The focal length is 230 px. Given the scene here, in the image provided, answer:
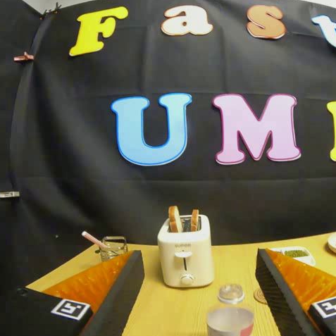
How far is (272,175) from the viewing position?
2.647ft

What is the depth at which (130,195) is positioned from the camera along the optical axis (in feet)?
2.799

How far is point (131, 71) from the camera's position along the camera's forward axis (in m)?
0.876

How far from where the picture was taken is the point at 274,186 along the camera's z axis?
805 mm

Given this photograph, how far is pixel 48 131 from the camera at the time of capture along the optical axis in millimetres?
891

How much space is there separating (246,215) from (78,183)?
0.668 m

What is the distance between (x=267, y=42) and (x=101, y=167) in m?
0.953

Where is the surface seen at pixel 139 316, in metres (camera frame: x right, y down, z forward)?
(-0.071, 0.335, 0.363)

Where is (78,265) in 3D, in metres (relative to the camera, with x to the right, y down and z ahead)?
(-0.285, 0.339, 0.609)

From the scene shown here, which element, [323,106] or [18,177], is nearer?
[323,106]

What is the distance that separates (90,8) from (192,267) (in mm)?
1423

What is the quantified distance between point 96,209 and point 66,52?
32.77 inches

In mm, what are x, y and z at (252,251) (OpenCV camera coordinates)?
(262, 312, 664)

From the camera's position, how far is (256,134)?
2.679ft

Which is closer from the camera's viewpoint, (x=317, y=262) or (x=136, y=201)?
(x=317, y=262)

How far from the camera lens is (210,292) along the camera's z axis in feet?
1.461

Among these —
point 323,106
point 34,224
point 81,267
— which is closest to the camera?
point 81,267

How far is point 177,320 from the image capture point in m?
0.350

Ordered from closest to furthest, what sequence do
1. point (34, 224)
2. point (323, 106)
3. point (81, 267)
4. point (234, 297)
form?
1. point (234, 297)
2. point (81, 267)
3. point (323, 106)
4. point (34, 224)

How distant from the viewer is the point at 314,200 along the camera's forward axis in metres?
0.788

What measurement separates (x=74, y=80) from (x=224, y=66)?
0.651 m

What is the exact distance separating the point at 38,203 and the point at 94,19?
3.440ft
